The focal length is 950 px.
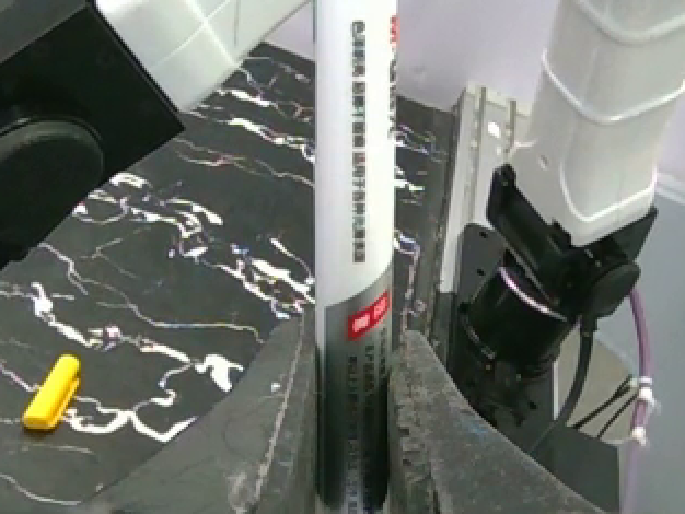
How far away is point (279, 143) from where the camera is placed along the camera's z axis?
0.670 meters

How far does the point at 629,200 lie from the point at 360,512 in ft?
1.232

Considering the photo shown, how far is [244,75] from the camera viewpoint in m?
0.712

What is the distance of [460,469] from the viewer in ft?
0.290

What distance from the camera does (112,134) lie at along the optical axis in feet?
0.831

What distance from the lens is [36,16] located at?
0.228m

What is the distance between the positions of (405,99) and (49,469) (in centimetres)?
44.4

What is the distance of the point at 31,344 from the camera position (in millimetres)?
484

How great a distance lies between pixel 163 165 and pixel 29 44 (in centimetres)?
38.9

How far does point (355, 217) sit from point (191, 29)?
145mm

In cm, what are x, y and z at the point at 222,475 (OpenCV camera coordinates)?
(-1.1, 2.0, 8.8)

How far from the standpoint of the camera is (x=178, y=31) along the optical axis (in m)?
0.246

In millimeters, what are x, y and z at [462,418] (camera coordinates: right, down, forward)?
(13, 17, 103)

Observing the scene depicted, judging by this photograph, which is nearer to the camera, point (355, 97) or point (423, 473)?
point (423, 473)

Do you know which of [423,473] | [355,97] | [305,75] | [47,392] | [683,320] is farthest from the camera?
[305,75]

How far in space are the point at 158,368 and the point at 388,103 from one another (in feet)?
1.336

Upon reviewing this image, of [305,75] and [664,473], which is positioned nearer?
[664,473]

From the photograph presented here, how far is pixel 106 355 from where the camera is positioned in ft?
1.627

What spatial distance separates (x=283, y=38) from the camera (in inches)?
30.19

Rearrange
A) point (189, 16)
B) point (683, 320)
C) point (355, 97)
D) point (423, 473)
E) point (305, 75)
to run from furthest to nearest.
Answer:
point (305, 75), point (683, 320), point (189, 16), point (355, 97), point (423, 473)

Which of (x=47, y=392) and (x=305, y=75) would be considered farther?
(x=305, y=75)

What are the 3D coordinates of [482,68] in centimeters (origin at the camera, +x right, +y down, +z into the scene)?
(12.0, -16.1, 80.2)

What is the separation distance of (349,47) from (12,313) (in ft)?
1.387
